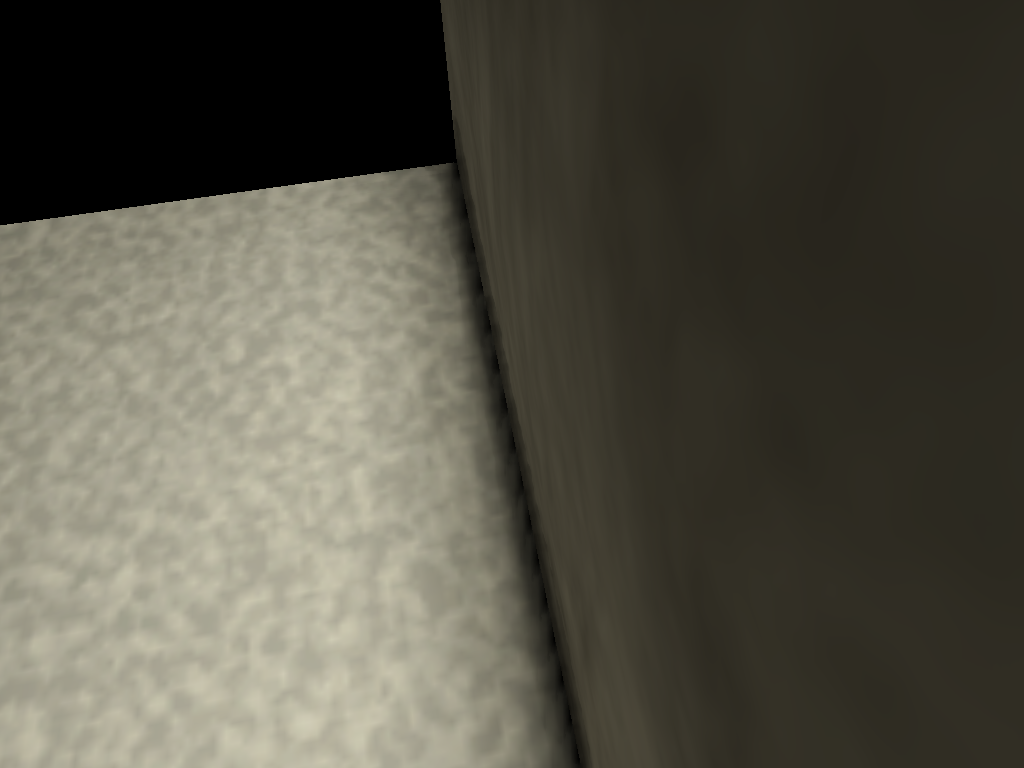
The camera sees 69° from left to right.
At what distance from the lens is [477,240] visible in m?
1.737

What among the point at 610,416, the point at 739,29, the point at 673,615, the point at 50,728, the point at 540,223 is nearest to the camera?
the point at 739,29

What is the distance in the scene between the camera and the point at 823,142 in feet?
0.683

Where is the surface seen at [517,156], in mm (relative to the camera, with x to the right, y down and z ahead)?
(6, -253, 831)

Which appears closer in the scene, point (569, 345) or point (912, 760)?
point (912, 760)

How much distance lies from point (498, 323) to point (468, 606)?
1.825 feet

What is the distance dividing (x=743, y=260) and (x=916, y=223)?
0.101 m

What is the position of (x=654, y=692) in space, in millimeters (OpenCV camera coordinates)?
(107, 232, 562)

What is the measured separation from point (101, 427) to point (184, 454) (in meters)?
0.211

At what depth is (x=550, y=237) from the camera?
0.698 m

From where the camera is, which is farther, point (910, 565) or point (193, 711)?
point (193, 711)

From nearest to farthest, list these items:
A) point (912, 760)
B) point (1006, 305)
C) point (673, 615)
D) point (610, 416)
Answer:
point (1006, 305), point (912, 760), point (673, 615), point (610, 416)

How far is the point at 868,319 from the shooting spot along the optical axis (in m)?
0.200

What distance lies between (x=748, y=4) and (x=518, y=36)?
0.501 m

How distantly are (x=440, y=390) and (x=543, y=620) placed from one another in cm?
55.5

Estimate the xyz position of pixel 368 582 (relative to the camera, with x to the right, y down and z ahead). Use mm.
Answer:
(-280, 387, 1457)

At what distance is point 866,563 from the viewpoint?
222 millimetres

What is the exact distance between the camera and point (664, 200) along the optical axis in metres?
0.353

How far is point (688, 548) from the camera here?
0.408 meters

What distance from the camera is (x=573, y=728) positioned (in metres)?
1.309

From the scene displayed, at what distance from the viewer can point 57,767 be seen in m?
1.297

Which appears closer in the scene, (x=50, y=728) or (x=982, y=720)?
(x=982, y=720)

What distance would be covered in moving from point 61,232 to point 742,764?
6.959 ft
